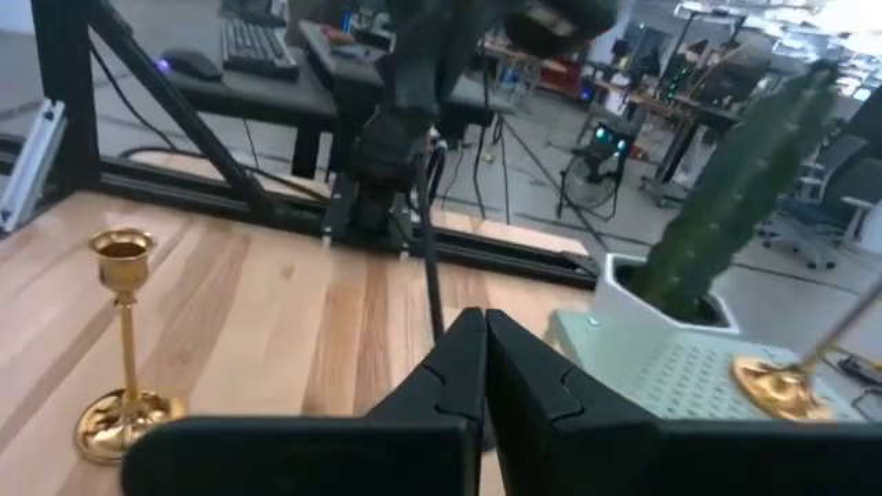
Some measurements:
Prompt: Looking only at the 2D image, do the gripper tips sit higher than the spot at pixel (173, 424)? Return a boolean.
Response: true

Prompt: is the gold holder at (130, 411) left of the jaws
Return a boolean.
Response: true

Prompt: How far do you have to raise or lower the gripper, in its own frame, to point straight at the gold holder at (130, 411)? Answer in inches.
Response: 6.4 inches down

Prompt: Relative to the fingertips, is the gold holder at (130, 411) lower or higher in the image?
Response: lower

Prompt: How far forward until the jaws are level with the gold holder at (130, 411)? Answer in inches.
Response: 6.4 inches

